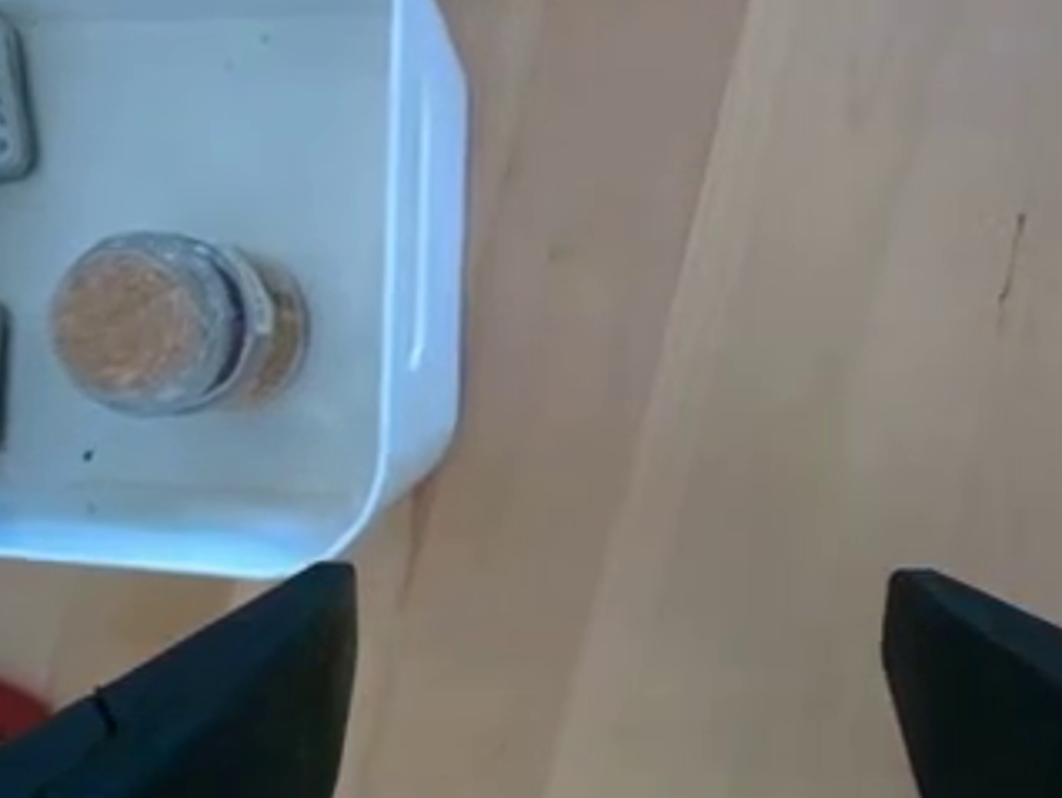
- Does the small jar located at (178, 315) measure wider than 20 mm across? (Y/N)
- Y
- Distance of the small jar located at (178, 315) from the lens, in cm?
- 22.2 cm
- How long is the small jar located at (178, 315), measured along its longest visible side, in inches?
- 2.3 in
